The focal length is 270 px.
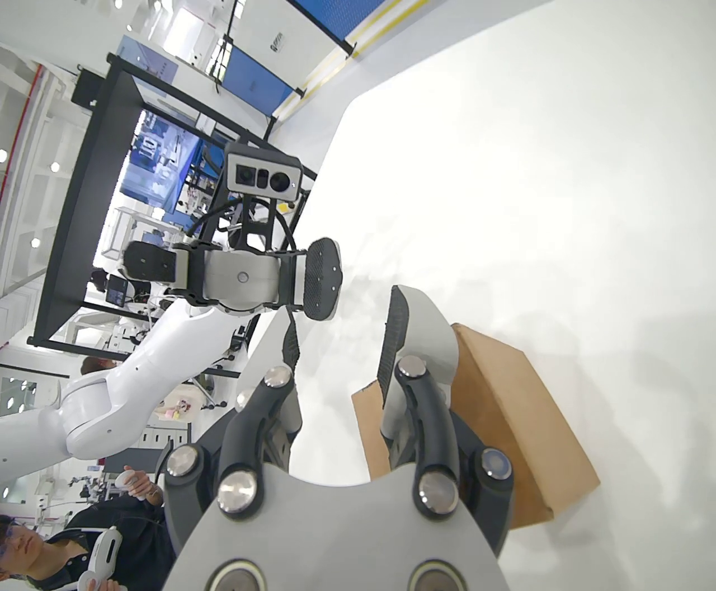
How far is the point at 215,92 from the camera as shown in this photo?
2757mm

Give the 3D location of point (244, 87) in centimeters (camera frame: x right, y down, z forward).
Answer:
(-109.9, -198.3, 259.0)

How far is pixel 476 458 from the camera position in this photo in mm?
67

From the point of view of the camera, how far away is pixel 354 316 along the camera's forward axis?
32.9cm

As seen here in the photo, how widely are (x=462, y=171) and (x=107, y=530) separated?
1370mm

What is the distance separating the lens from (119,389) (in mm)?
375

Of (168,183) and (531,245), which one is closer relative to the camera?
(531,245)

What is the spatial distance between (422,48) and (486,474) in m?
1.61

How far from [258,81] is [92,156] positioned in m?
2.47

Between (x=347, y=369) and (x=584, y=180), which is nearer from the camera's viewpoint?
(x=584, y=180)

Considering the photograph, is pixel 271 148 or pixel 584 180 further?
pixel 271 148

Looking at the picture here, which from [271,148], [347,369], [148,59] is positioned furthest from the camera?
[148,59]

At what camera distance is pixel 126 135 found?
0.78 m

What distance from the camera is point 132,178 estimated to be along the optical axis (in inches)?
104.92

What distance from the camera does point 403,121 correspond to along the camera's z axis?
355 mm

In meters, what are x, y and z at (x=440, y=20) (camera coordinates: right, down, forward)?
(0.373, -1.184, 1.125)

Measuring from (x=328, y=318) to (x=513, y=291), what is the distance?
135 mm

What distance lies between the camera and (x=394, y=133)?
0.36 m

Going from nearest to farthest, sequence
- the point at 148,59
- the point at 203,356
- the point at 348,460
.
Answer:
the point at 348,460
the point at 203,356
the point at 148,59

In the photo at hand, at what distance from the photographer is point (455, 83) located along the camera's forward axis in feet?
0.97

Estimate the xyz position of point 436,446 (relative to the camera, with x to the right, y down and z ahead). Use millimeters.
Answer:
(19, 37, 63)

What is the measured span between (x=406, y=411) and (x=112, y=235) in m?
3.75

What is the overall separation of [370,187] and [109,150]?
2.676 ft
